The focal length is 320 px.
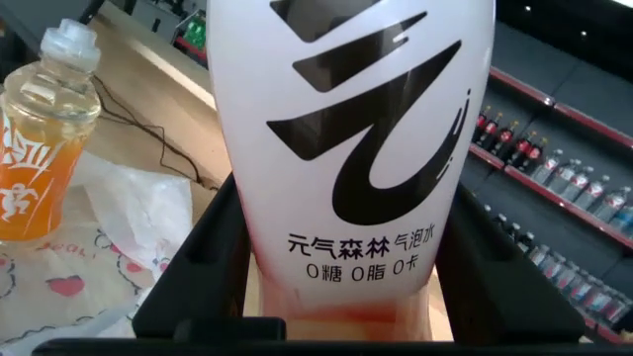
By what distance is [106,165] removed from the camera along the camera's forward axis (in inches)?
17.80

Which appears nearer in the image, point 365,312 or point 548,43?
point 365,312

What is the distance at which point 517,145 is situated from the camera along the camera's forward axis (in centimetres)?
178.5

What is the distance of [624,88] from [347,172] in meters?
2.27

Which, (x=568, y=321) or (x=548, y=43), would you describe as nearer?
(x=568, y=321)

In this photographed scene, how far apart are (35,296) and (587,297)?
83.60 inches

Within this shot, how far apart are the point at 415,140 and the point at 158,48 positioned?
2.516 feet

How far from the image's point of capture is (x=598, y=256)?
5.582ft

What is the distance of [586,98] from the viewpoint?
168.6 cm

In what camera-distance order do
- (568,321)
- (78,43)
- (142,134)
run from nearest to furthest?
(568,321)
(78,43)
(142,134)

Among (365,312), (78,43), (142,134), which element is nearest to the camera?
(365,312)

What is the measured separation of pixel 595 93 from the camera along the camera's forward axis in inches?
65.89

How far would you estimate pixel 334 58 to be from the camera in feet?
0.18

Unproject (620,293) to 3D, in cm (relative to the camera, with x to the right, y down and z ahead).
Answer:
(159.5, 60.4, 166.8)

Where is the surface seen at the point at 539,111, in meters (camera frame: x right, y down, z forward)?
(1.239, -0.364, 1.761)

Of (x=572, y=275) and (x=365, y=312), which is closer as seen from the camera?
(x=365, y=312)

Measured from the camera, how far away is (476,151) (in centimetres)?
176.6

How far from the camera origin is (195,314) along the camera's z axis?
6.6 centimetres

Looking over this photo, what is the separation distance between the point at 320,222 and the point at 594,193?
2132 millimetres

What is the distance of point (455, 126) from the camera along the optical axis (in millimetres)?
67

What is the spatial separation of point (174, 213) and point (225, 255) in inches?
14.65

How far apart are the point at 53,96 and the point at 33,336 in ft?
0.67

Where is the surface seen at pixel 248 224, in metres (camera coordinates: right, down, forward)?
(-0.018, 0.013, 0.087)
